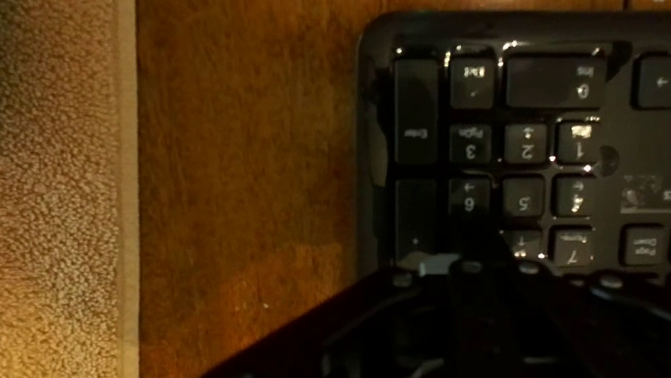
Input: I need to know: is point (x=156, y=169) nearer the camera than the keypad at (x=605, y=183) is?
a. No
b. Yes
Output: a.
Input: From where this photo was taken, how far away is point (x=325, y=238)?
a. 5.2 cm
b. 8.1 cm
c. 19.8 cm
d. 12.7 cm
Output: c.
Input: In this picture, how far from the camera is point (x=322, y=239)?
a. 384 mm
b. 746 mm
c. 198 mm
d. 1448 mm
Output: c.
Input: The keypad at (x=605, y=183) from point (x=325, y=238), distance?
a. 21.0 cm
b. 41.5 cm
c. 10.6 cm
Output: c.
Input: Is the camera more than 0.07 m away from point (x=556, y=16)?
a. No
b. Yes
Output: b.
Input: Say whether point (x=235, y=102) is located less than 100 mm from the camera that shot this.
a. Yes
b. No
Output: b.
